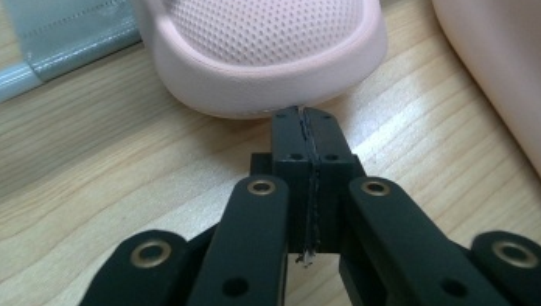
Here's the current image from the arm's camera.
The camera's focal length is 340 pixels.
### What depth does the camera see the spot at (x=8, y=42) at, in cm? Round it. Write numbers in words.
Fifteen centimetres

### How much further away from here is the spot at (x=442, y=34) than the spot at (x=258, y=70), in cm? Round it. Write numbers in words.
Six centimetres

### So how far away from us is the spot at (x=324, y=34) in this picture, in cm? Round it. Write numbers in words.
Ten centimetres

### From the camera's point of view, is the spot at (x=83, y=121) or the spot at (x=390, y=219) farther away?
The spot at (x=83, y=121)

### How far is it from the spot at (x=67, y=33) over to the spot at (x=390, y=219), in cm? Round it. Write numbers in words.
Sixteen centimetres

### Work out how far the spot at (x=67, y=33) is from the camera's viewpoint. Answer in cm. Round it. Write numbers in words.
Fifteen centimetres

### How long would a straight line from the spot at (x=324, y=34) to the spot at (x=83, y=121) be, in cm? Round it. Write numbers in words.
Ten centimetres

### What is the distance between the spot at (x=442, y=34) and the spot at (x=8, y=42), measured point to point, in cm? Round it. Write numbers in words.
Twenty-one centimetres

